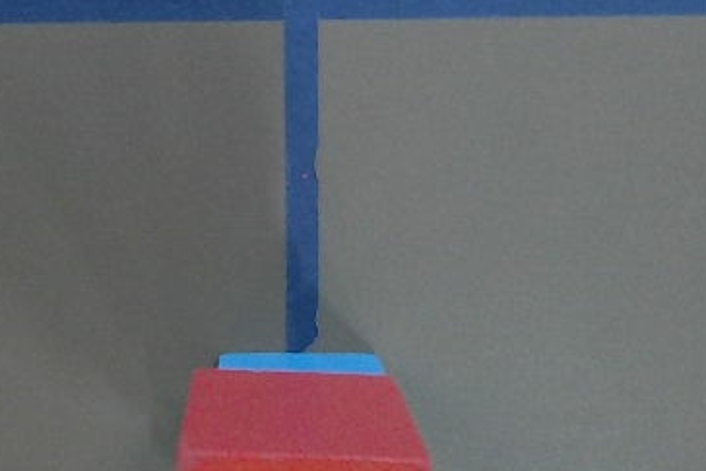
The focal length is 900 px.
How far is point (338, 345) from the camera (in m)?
0.277
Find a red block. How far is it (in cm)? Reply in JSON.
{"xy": [266, 435], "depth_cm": 19.5}
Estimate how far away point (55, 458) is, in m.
0.279
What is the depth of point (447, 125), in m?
0.268
